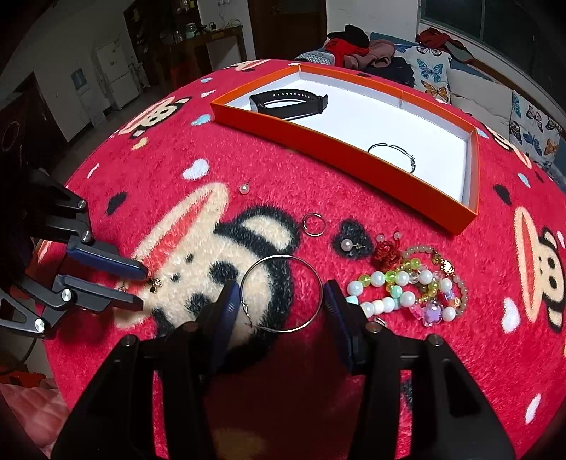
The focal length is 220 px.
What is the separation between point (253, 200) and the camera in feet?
0.549

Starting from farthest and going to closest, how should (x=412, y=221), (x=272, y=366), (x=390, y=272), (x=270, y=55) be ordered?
1. (x=270, y=55)
2. (x=412, y=221)
3. (x=390, y=272)
4. (x=272, y=366)

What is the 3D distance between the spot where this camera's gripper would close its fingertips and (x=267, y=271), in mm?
16

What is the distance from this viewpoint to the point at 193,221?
6.35 inches

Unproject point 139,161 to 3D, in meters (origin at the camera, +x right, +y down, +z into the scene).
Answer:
(-0.187, -0.090, 0.226)

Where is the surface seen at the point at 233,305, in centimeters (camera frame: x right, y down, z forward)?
(-2.7, 4.0, 10.8)

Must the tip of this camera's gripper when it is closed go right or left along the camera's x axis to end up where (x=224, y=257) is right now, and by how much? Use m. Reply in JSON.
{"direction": "left", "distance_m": 0.041}

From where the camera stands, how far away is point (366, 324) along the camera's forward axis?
78 millimetres

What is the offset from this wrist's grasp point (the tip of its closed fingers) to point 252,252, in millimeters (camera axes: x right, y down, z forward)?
(-22, -22, 13)

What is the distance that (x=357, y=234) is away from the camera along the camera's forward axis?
0.146m

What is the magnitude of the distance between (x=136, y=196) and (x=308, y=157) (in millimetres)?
181

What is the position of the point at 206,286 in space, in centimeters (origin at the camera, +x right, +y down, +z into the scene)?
(-5.0, 3.6, 13.1)

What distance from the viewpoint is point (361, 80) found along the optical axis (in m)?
0.253

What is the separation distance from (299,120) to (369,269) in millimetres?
184

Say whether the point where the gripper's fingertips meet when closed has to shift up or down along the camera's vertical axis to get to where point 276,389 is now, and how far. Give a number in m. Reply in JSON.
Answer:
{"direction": "down", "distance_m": 0.049}

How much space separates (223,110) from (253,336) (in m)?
0.235

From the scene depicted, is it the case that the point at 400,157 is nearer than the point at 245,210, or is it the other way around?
the point at 245,210

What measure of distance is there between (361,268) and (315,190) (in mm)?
71

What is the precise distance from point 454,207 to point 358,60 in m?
1.420

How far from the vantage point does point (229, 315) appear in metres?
0.098

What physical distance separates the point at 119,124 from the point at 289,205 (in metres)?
3.523

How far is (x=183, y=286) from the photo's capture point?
0.433 feet

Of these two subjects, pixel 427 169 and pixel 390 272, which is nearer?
pixel 390 272

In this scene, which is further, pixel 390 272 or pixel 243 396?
pixel 390 272

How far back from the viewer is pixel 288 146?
0.201 metres

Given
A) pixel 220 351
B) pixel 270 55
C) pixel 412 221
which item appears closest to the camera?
pixel 220 351

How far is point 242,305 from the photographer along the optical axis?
0.123 meters
